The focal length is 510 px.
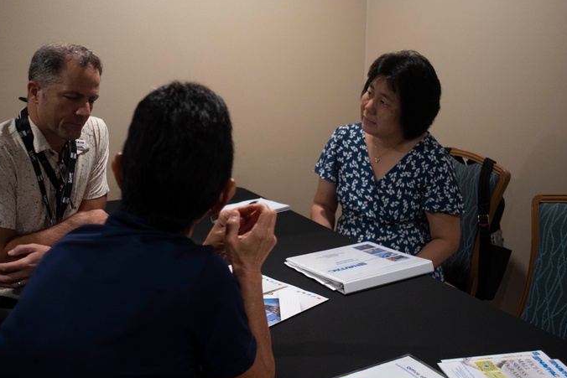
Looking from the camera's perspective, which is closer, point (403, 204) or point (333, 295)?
point (333, 295)

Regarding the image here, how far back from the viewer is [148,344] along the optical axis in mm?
830

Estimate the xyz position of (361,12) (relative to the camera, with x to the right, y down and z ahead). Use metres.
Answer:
(0.54, -1.24, 3.55)

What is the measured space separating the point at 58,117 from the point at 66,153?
18 centimetres

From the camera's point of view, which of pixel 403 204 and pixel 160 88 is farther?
pixel 403 204

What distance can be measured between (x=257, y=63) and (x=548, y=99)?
1648 millimetres

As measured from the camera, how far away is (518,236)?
2.71 metres

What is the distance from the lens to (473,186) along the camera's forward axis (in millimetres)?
2405

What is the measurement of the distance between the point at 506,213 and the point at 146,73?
211 centimetres

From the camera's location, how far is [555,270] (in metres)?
1.68

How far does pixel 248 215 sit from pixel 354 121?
2565 millimetres

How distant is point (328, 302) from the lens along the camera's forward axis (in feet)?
4.72

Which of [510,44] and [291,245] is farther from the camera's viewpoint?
[510,44]

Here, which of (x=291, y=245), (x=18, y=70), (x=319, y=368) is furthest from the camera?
(x=18, y=70)

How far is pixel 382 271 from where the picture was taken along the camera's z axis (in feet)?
5.11

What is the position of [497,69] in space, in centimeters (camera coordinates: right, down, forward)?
(114, -63, 274)

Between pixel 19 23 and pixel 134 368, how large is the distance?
2.32 metres

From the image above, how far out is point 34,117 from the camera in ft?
5.51

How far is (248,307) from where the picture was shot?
1021mm

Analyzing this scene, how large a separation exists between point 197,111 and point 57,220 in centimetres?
110

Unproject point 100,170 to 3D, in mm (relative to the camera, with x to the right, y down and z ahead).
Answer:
(-718, -73, 1983)

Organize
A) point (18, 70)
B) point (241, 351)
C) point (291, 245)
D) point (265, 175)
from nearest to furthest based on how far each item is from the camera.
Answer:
1. point (241, 351)
2. point (291, 245)
3. point (18, 70)
4. point (265, 175)

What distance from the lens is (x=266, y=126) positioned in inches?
132
